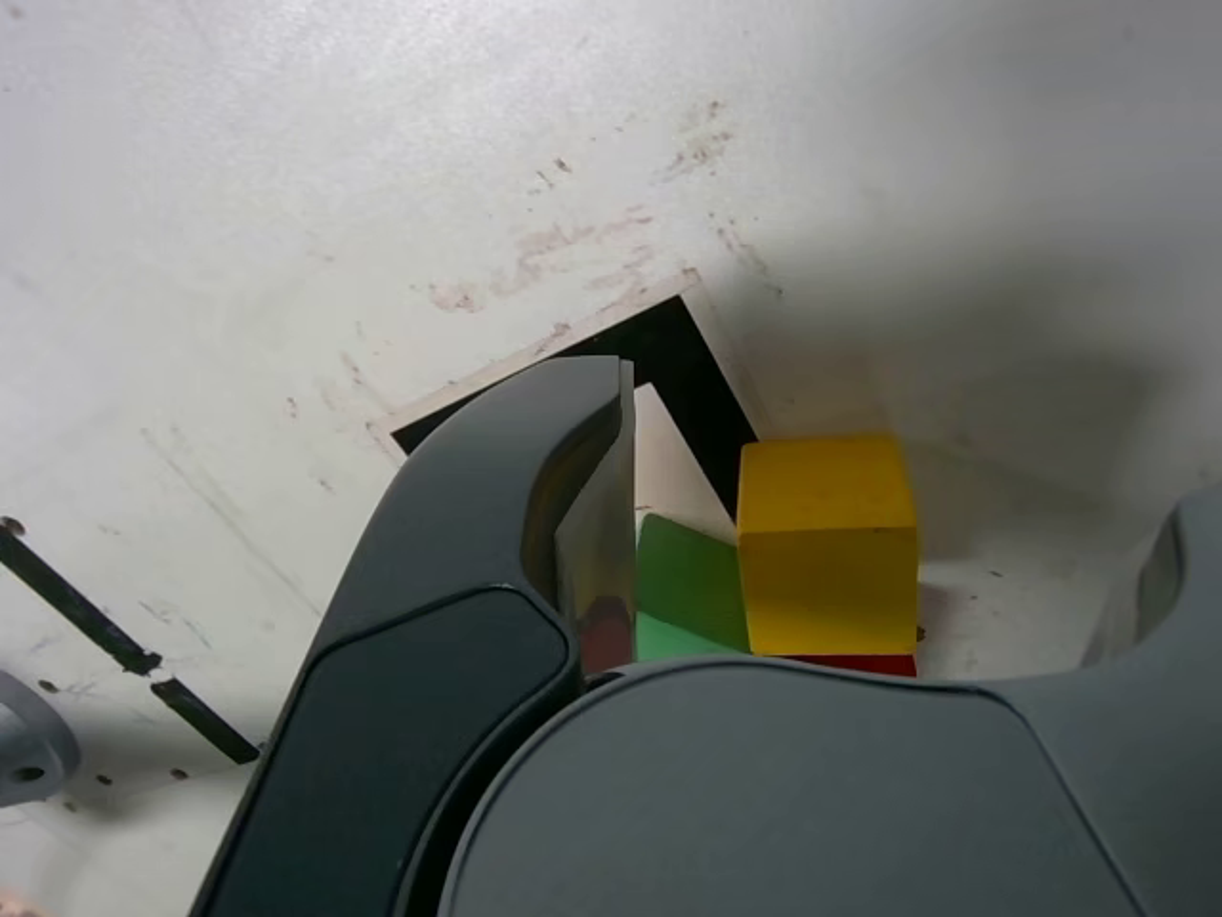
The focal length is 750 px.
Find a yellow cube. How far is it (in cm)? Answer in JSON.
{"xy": [829, 549], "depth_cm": 16.4}
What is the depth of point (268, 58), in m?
0.17
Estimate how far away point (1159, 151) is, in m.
0.15
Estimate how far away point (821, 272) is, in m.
0.17
